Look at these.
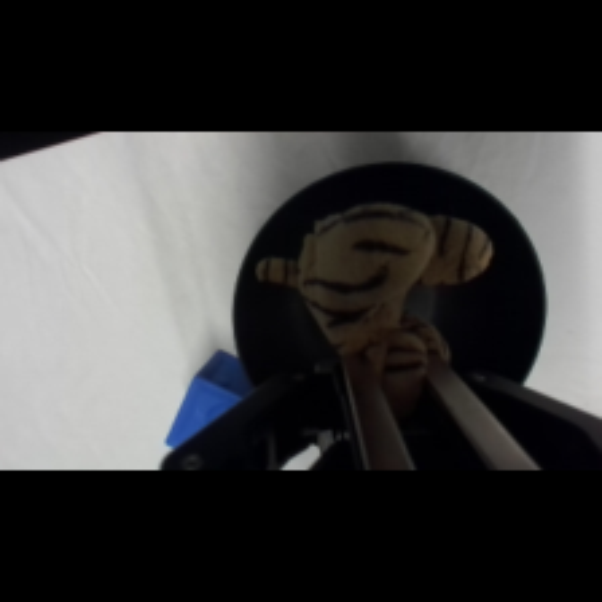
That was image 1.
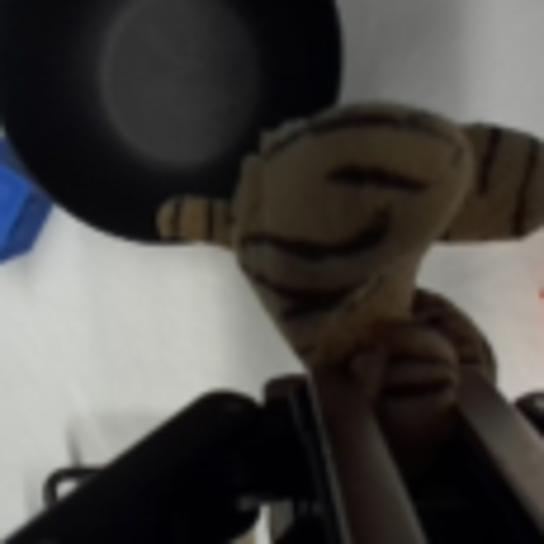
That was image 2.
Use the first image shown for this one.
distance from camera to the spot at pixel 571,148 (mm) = 218
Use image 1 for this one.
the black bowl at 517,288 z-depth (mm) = 187
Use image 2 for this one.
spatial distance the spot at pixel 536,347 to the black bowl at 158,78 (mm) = 282
